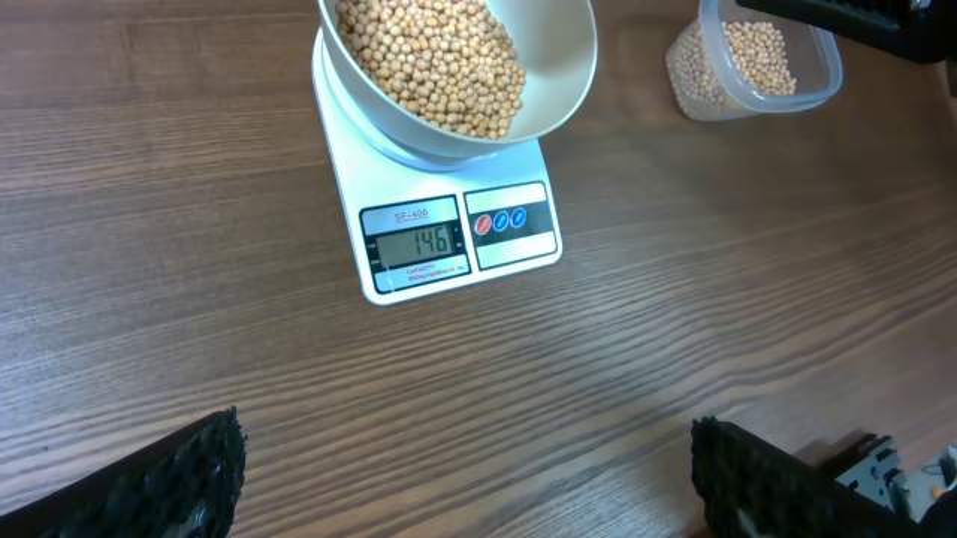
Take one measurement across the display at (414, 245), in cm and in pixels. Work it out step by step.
True size ≈ 4.9 cm
Edges: (378, 253), (450, 238)
Apparent size = √((450 - 378)² + (253 - 238)²) = 74 px
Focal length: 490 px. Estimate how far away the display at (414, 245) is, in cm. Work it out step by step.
Depth = focal length · true size / apparent size = 490 · 4.9 / 74 = 32.4 cm
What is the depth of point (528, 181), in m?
0.355
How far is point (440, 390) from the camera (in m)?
0.324
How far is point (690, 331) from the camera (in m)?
0.420
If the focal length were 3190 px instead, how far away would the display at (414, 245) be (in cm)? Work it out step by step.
Depth = focal length · true size / apparent size = 3190 · 4.9 / 74 = 211.2 cm
